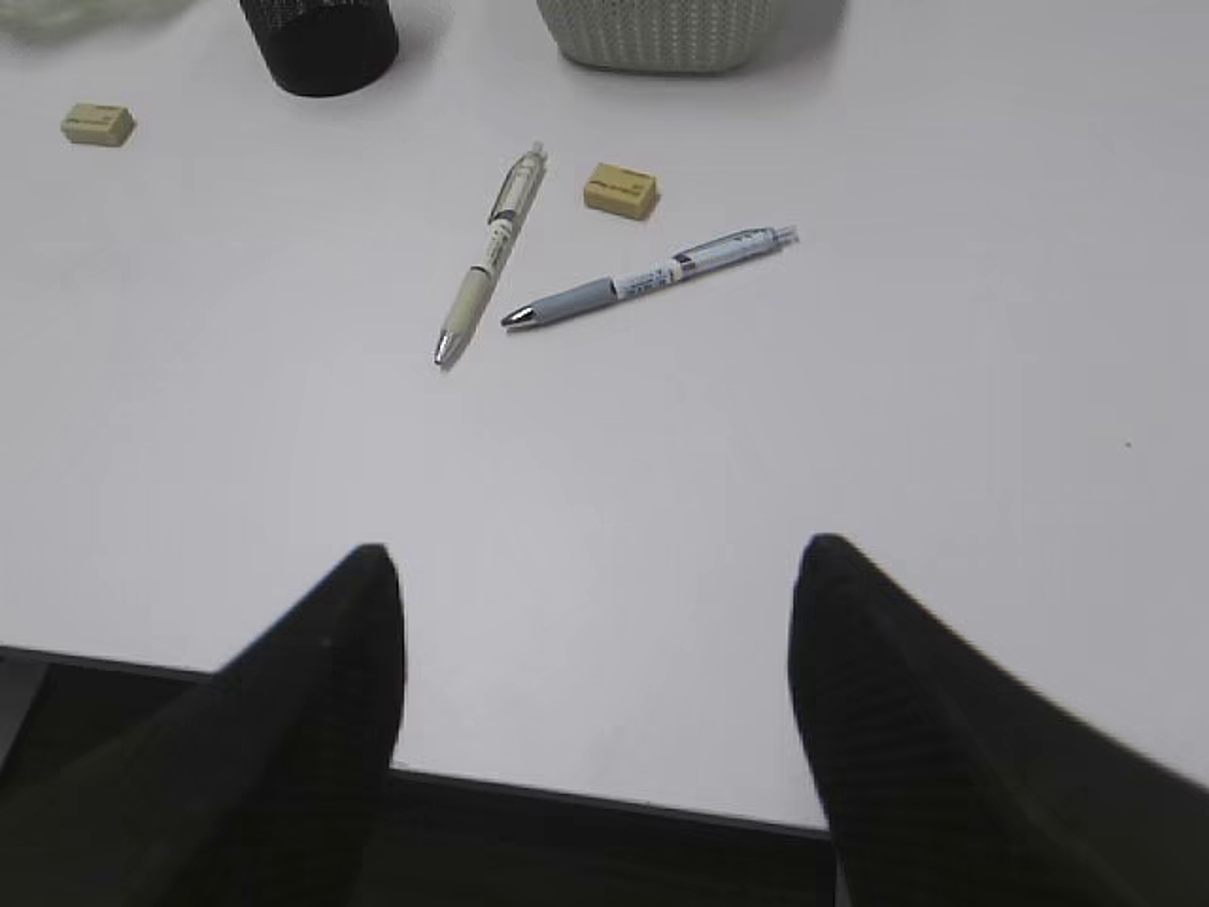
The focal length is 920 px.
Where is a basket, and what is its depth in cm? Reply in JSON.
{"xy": [648, 36], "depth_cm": 48.5}
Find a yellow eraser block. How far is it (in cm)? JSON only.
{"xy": [618, 189], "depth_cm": 45.1}
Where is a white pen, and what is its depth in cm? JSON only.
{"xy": [522, 180], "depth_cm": 46.7}
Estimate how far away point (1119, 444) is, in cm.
36.3
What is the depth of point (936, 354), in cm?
39.4
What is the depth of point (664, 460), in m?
0.38
